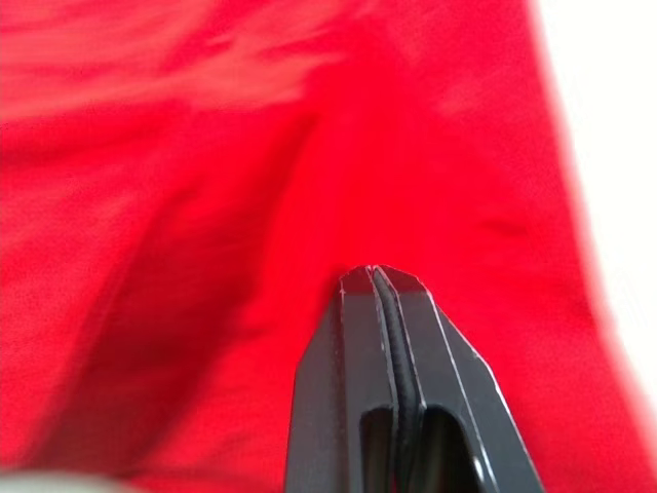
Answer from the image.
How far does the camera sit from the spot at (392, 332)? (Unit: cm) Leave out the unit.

6.6

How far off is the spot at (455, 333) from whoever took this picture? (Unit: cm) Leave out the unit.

6.7

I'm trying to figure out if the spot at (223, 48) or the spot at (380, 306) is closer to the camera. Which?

spot at (380, 306)

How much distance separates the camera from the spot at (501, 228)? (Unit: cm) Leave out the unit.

10.6

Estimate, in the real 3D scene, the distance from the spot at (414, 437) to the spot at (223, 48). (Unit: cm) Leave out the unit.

14.1

